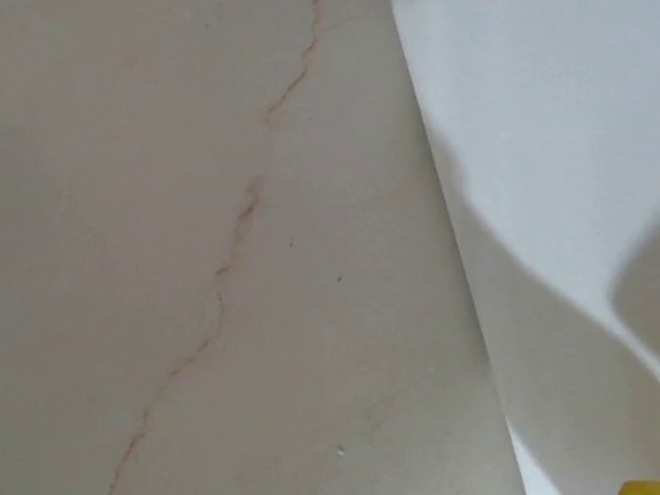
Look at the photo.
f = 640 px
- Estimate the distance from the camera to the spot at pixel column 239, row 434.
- about 110 millimeters
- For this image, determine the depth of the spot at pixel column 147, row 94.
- about 98 millimeters
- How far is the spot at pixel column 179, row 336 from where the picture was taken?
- about 103 millimeters
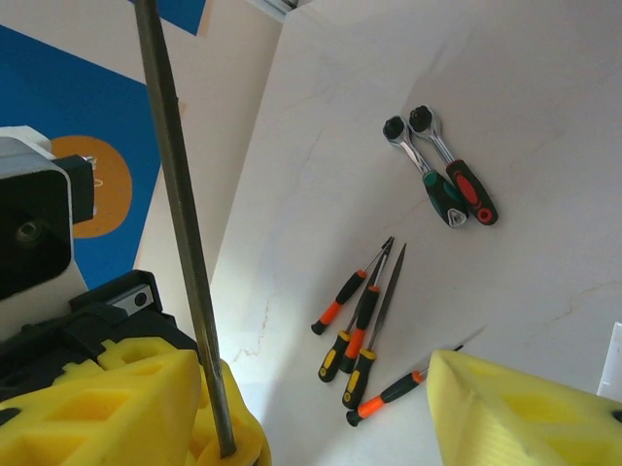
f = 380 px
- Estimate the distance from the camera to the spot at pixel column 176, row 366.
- about 81 millimeters
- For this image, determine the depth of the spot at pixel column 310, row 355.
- about 459 millimeters
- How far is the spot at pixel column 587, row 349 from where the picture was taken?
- about 251 millimeters
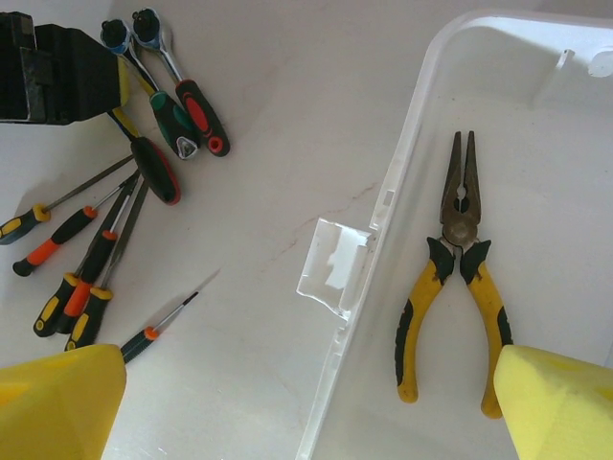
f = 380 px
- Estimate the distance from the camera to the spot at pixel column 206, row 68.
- about 297 millimeters
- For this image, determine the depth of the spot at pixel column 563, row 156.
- about 210 millimeters
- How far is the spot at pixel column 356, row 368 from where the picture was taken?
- about 241 millimeters
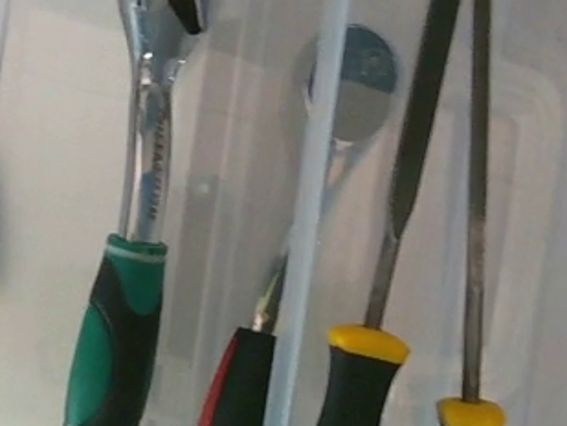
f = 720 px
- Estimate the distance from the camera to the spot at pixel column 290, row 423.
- about 177 millimeters
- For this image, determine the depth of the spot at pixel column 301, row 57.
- about 193 millimeters
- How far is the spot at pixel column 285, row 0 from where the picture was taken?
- about 269 millimeters
